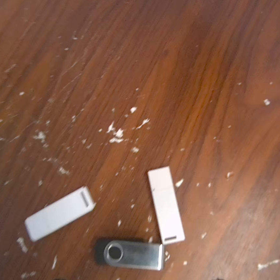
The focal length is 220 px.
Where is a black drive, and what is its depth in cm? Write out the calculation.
Pixel: (132, 254)
Edges: (94, 251), (163, 256)
Size in the image = √((163 - 94)² + (256 - 251)²) = 69 px
Real size ≈ 5.6 cm
Distance = focal length × real size / size in the image = 220 × 5.6 / 69 = 17.9 cm
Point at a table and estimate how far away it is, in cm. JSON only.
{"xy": [233, 48], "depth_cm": 20.5}
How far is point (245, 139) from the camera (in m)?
0.191
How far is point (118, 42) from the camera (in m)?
0.211
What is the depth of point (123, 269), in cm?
18.0
